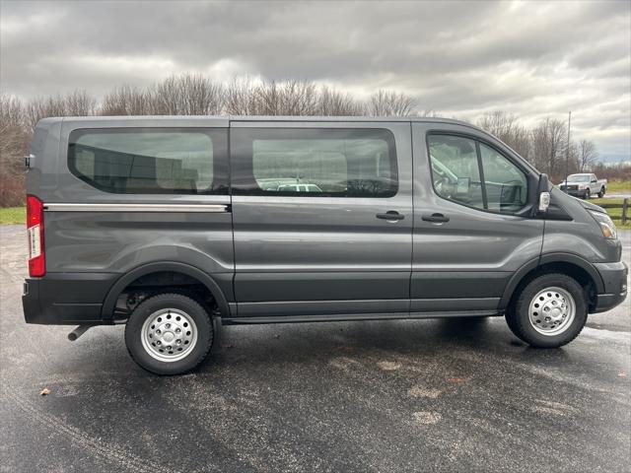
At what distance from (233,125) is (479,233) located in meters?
2.39

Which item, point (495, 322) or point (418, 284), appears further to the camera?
point (495, 322)

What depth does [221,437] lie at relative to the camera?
2.85m

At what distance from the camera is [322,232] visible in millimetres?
3764

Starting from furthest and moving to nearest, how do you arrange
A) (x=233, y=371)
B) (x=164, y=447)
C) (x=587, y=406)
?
(x=233, y=371) → (x=587, y=406) → (x=164, y=447)

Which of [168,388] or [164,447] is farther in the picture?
[168,388]

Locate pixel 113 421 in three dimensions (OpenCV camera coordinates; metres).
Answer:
(-1.41, 1.29, 3.04)

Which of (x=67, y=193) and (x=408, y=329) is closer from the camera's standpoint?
(x=67, y=193)

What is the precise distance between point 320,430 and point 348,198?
1856 mm

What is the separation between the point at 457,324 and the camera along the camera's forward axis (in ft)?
16.8

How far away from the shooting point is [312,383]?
3596mm

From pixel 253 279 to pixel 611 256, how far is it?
340 centimetres

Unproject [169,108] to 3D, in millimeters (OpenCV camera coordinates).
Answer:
(-12737, -11107, 37875)

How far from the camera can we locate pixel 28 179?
3469mm

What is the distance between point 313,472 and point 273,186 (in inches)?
86.3

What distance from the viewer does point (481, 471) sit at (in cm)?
249

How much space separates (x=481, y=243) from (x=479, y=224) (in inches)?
7.2

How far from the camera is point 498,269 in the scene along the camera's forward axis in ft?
13.2

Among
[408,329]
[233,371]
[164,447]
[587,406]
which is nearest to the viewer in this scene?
[164,447]

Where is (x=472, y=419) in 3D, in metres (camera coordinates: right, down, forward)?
(1.10, 1.28, 3.05)

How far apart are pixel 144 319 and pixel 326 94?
38624 millimetres

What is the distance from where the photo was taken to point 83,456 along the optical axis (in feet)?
8.64

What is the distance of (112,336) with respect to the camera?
480 cm
